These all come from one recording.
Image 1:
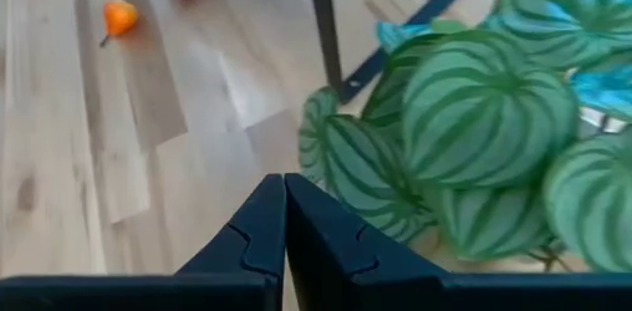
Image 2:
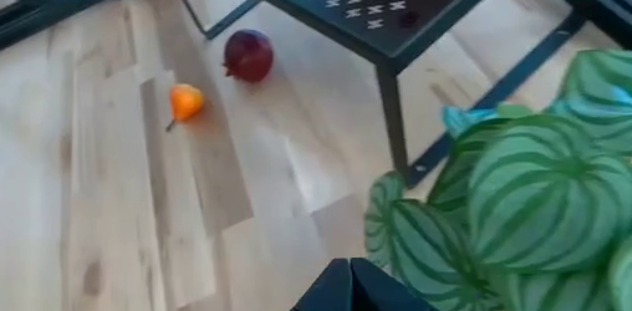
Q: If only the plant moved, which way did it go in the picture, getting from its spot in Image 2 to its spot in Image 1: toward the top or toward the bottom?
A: Toward the top
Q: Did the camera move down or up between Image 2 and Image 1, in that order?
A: Down
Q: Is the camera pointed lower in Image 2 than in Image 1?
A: No
